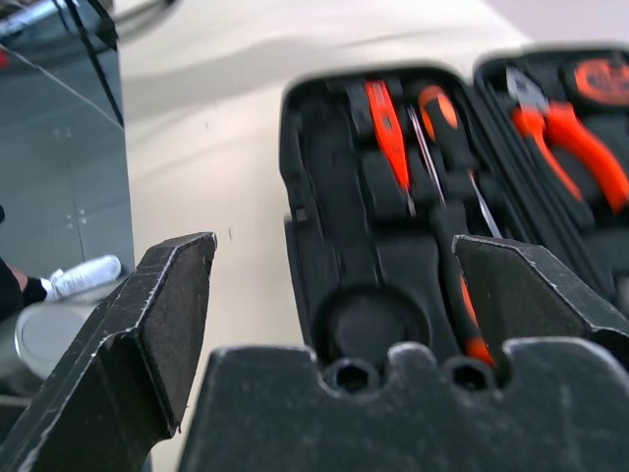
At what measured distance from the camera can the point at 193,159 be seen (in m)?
0.304

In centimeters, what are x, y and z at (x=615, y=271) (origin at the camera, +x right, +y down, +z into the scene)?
(16.3, 2.1, 20.7)

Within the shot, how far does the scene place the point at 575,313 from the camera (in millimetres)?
60

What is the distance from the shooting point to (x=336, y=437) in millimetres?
42

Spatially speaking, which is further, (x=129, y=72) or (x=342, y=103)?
(x=129, y=72)

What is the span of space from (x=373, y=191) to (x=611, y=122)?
17.7 cm

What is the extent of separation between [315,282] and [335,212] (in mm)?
56

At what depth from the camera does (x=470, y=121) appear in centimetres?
27.6

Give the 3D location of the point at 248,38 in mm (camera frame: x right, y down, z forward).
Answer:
(-64, -200, 402)

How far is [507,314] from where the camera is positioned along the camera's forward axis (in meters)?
0.079

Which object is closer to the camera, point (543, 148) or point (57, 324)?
point (543, 148)

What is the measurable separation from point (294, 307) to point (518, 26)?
0.374 m

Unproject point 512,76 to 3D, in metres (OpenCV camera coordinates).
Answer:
(0.157, -0.121, 0.301)

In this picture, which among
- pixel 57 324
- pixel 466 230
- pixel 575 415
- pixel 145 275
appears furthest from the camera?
pixel 57 324

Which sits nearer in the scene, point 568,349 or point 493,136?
point 568,349

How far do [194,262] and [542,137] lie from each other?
260mm

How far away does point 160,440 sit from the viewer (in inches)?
2.63

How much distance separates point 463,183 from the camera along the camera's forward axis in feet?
0.805

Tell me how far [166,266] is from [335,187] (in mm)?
200

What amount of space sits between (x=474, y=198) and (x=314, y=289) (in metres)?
0.116

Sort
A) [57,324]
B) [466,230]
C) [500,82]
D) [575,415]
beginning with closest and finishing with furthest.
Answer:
[575,415] → [466,230] → [500,82] → [57,324]

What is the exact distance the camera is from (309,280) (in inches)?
8.34

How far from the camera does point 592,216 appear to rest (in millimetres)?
224
